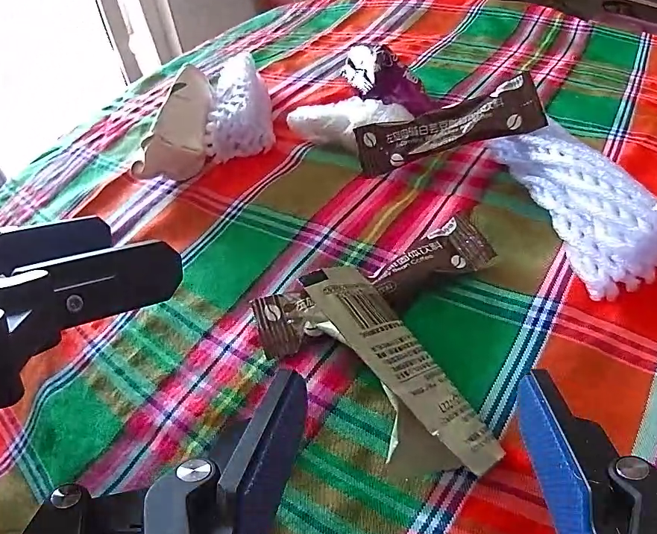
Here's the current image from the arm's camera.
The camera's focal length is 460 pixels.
farther object (the point at (608,403) | the point at (97,174)): the point at (97,174)
farther from camera (the point at (297,133) vs the point at (409,438)): the point at (297,133)
the point at (151,432) camera range: 155 millimetres
viewer distance to the point at (647,391): 119 millimetres
depth at the point at (132,104): 393 millimetres
the point at (132,104) to the point at (608,403) straight line: 436 millimetres
